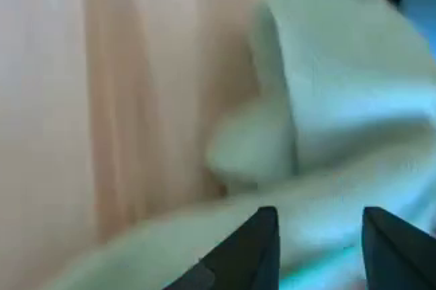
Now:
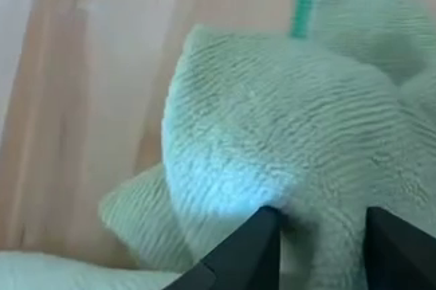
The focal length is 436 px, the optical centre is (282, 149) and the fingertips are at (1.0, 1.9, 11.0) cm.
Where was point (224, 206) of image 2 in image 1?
[363, 110]
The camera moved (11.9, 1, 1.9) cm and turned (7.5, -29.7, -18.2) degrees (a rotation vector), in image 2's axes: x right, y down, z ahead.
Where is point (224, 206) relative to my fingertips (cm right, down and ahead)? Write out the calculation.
In image 1: (363, 110)
Lens distortion: small
Without the rotation = (363, 110) rotated by (-7.5, 29.7, 18.2) degrees = (648, 243)
Parallax in x = 648 - 224 = 424 px
Pixels from centre = 648 - 282 = 366 px
Depth = (focal length * move right - pixels from centre * move ahead) / parallax = (436 * 11.9 - 366 * 1.9) / 424 = (5188.4 - 695.4) / 424 = 4493 / 424 = 10.6 cm
Right of the camera = (x - centre x) * depth / focal length = (224 - 282) * 10.6 / 436 = -1.4 cm
Down from the camera = (y - centre y) * depth / focal length = (206 - 149) * 10.6 / 436 = 1.4 cm
From the fingertips = (right, down, depth) - fingertips = (-1.4, 1.4, 10.6) - (1.0, 1.9, 11.0) = (-2.4, -0.5, -0.4) cm
Is that point where the fingertips would close? maybe
